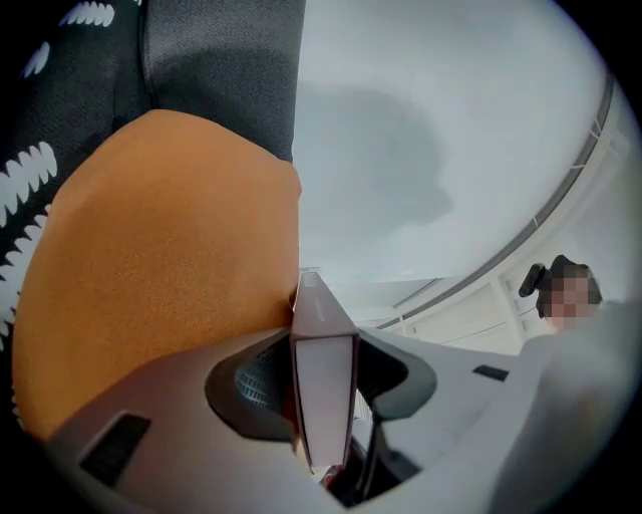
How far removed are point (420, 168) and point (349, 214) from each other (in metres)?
0.32

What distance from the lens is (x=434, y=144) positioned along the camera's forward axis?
1.159 feet

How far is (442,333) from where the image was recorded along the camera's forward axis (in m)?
1.86

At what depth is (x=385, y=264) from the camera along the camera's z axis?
950mm

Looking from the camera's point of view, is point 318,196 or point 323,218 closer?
point 318,196

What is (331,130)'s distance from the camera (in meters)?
0.34

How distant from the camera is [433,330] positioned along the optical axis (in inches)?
80.58

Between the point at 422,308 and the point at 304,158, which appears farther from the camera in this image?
the point at 422,308

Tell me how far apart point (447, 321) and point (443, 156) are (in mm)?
2512

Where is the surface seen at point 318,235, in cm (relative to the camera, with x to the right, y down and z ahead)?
(-1.0, -8.6, 67.8)

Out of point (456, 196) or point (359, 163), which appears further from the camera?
point (456, 196)

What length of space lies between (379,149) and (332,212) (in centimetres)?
27.8

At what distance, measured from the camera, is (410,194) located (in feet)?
1.70

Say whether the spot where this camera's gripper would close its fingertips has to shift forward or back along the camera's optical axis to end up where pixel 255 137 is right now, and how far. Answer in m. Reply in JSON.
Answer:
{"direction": "forward", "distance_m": 0.143}

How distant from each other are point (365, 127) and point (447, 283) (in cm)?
221.4

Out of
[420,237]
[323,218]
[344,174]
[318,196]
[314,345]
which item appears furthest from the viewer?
[420,237]

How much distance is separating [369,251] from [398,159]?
500mm

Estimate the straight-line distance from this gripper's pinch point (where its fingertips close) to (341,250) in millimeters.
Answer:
684

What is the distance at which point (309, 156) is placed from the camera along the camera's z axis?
15.52 inches

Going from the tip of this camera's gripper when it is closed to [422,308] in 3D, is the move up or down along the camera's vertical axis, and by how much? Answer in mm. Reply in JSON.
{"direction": "down", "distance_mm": 873}

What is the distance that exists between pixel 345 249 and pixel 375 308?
241.2 centimetres

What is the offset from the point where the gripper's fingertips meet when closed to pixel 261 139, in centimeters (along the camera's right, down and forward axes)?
(-13.3, -29.6, 15.0)

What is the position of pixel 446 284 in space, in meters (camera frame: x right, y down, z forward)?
(1.718, 0.414, 1.686)

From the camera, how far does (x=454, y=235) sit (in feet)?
2.44

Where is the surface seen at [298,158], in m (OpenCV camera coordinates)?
(-0.065, -0.281, 0.395)

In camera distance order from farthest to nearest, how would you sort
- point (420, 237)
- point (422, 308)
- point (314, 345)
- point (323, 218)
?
point (422, 308) > point (420, 237) > point (323, 218) > point (314, 345)

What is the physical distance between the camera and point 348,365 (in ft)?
0.23
